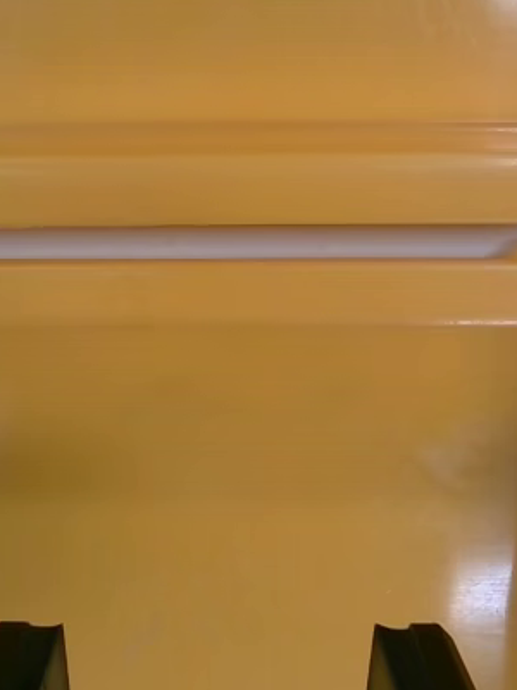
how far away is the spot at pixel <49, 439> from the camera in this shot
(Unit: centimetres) around 23.0 centimetres
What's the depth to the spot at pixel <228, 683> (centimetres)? around 26.6 centimetres
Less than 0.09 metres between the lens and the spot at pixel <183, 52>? no
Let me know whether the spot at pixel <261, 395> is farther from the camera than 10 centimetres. yes
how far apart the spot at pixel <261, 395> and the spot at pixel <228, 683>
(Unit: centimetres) around 12.0 centimetres
